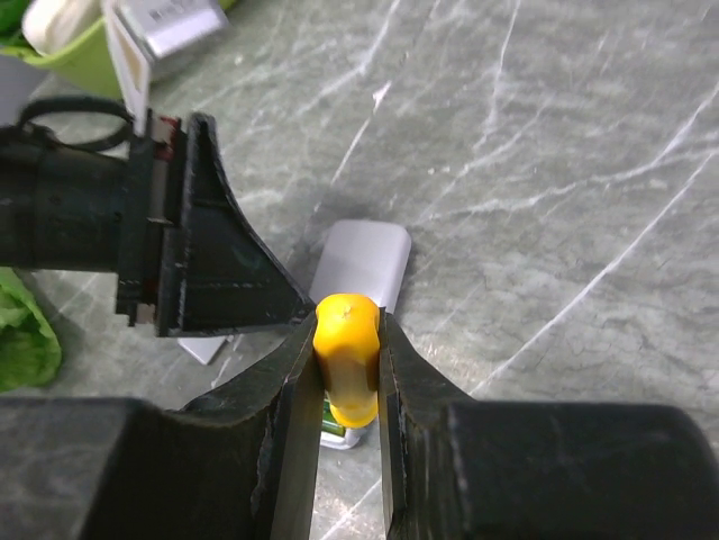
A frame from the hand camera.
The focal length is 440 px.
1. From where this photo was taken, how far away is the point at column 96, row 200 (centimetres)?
18.9 cm
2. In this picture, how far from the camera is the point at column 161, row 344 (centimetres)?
32.0 cm
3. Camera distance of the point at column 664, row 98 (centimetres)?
26.2 cm
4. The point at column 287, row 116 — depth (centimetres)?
37.4 cm
